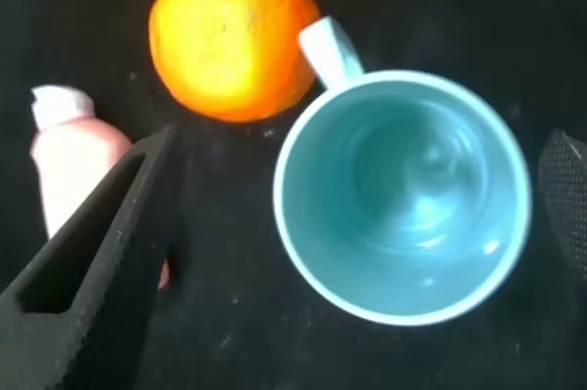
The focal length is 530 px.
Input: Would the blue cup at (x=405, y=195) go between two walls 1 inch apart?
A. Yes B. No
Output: B
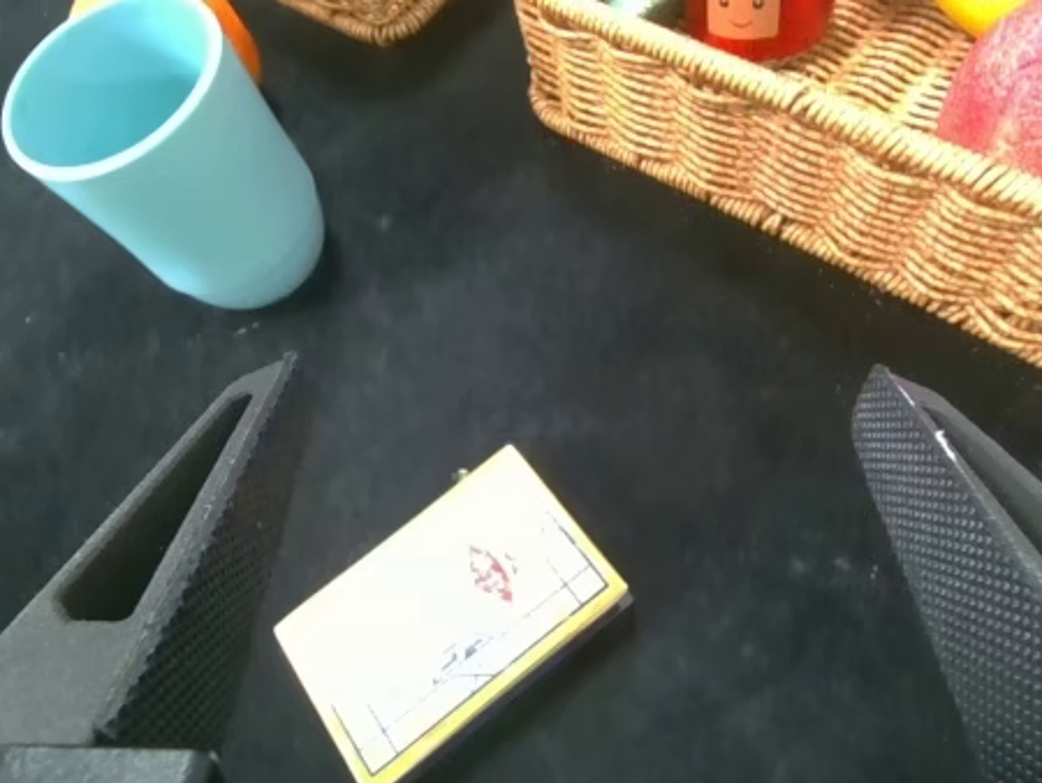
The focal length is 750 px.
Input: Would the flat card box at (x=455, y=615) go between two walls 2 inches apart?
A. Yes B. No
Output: B
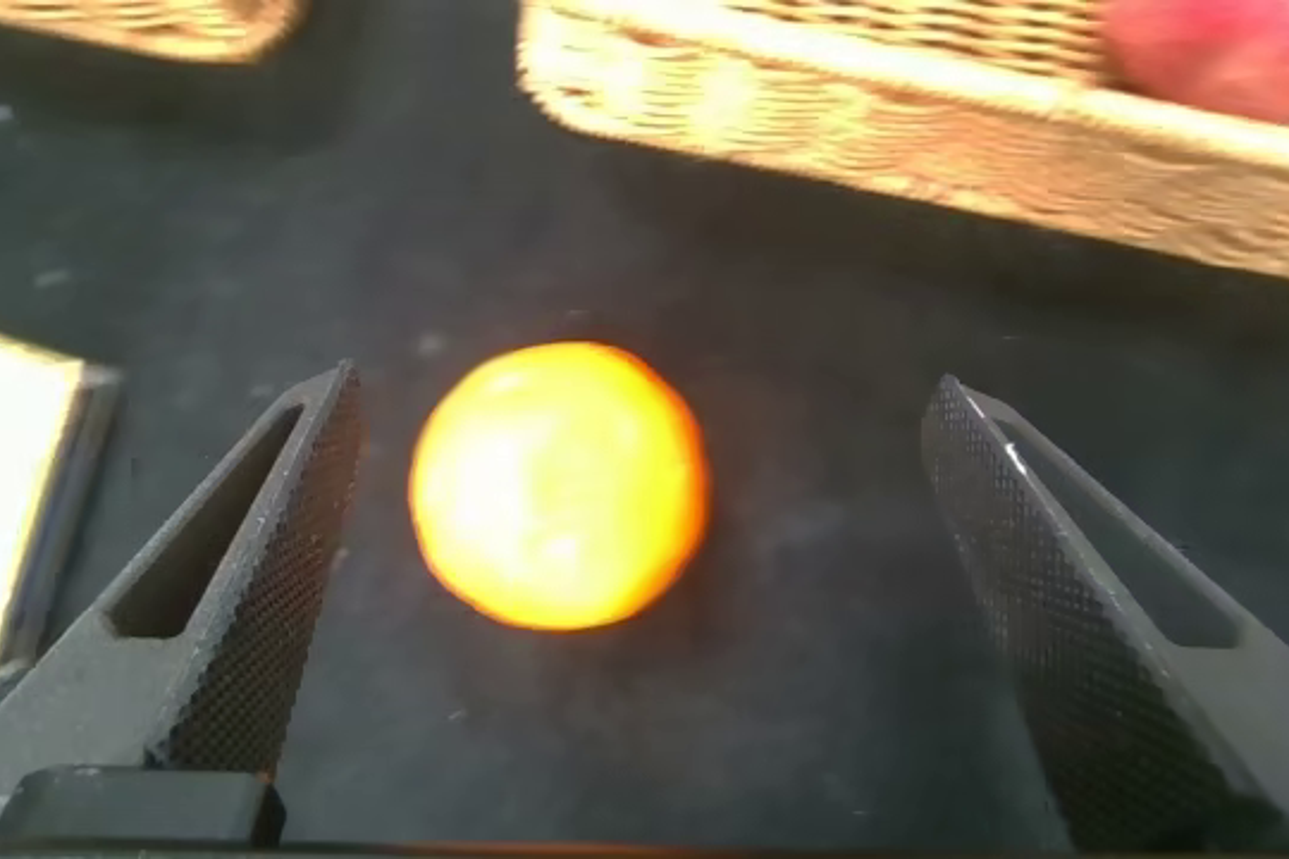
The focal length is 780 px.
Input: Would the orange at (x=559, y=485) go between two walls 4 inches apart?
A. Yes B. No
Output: A
